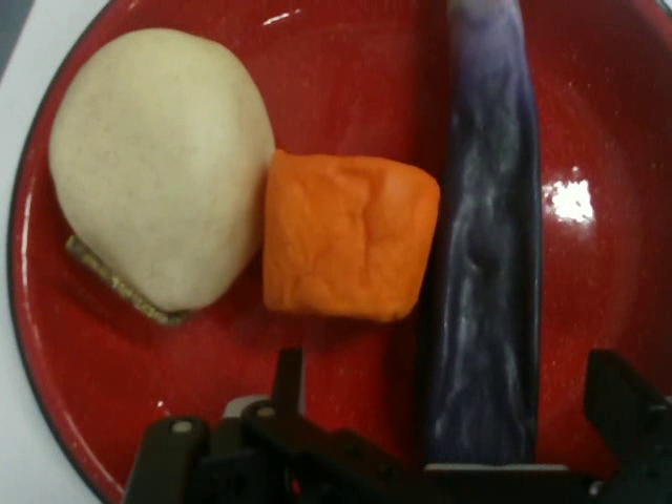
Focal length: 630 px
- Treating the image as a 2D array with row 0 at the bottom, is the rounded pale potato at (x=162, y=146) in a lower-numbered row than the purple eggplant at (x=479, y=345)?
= no
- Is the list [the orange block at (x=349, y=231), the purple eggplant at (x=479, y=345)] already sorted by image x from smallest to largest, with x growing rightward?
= yes
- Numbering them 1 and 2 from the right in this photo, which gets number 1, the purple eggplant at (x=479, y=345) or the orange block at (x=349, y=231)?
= the purple eggplant
